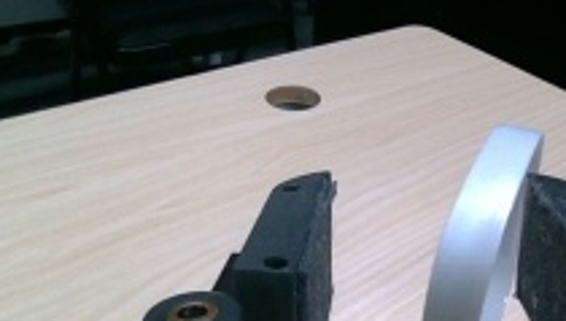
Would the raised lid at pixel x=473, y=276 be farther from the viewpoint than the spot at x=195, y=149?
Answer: No
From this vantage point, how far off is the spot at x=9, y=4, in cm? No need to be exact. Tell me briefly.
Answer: The z-distance from the camera to the spot at x=9, y=4 is 160 cm.
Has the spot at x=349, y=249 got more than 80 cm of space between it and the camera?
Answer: No
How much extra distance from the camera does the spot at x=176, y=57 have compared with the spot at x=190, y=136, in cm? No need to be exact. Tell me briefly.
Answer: The depth of the spot at x=176, y=57 exceeds that of the spot at x=190, y=136 by 77 cm.
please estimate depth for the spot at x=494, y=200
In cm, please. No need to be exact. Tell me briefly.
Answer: The camera is separated from the spot at x=494, y=200 by 11 cm.
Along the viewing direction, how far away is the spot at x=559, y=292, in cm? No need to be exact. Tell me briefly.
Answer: The estimated depth of the spot at x=559, y=292 from the camera is 8 cm.
